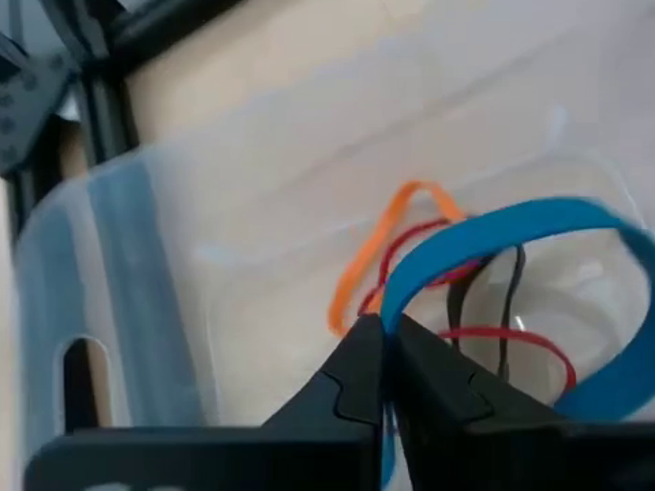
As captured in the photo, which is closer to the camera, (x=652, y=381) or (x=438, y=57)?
(x=652, y=381)

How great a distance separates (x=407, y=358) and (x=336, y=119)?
15.4 cm

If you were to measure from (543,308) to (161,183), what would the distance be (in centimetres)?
19.4

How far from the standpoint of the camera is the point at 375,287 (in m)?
0.182

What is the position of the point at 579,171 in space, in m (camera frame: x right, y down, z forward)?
(0.098, -0.029, 0.168)

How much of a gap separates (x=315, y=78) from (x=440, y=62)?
0.201ft

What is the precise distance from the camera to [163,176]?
239 mm

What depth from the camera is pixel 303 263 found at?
0.198m

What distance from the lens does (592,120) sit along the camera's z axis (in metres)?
0.172

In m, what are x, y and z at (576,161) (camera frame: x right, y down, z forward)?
(0.098, -0.033, 0.170)

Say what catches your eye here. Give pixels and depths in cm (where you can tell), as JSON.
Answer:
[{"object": "bin", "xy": [146, 274], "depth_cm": 21.5}, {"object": "blue rubber band", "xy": [541, 292]}]

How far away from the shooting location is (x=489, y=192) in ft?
0.585

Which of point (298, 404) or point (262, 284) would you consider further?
point (262, 284)

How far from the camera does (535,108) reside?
18.1 centimetres

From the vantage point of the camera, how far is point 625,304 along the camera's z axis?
0.151m

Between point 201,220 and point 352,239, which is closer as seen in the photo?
point 352,239

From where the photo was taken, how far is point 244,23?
0.250 meters

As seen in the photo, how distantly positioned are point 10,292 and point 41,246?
0.051m
